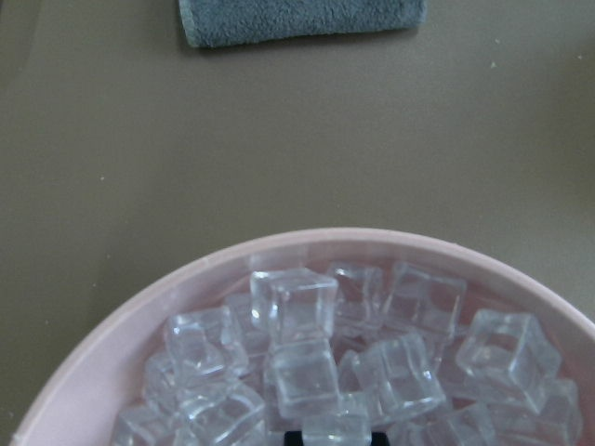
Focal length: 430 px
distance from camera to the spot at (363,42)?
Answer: 227 mm
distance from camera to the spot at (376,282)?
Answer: 156 mm
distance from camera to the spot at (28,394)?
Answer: 212 mm
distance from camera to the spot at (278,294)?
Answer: 151 mm
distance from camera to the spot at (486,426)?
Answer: 143 mm
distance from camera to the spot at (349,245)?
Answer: 165 mm
